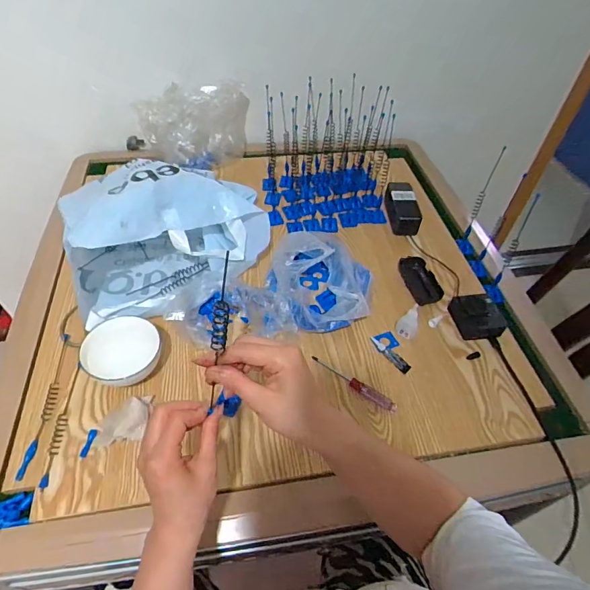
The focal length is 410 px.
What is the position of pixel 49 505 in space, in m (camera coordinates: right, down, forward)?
(-0.315, 0.270, 0.529)

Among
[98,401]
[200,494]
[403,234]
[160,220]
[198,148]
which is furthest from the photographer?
[198,148]

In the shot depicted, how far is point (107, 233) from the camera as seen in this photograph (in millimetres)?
650

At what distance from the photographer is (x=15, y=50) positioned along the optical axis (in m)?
1.076

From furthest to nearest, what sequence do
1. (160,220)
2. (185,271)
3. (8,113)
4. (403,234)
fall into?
(8,113)
(403,234)
(185,271)
(160,220)

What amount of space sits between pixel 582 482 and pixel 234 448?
1.741ft

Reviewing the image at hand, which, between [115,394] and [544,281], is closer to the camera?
[115,394]

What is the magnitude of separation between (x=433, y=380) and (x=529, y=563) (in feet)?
1.219

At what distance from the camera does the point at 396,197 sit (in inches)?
35.78

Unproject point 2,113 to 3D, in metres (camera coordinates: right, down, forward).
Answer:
(-0.805, -0.498, 1.135)

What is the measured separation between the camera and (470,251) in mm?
856

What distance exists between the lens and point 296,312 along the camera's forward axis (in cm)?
68.9

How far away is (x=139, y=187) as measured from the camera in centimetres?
71.5

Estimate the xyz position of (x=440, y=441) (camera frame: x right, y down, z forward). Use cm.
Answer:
(21.4, 21.6, 60.6)

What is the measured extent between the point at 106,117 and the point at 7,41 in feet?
0.893

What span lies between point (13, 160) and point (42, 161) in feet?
0.249

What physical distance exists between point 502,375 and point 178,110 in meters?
0.867

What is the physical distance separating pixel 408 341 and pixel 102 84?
1.090 meters

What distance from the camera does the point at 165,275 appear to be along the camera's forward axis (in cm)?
79.1

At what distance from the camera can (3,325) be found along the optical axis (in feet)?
5.136

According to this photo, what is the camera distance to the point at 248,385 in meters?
0.344

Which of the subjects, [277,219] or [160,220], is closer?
[160,220]

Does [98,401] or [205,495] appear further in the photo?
[98,401]
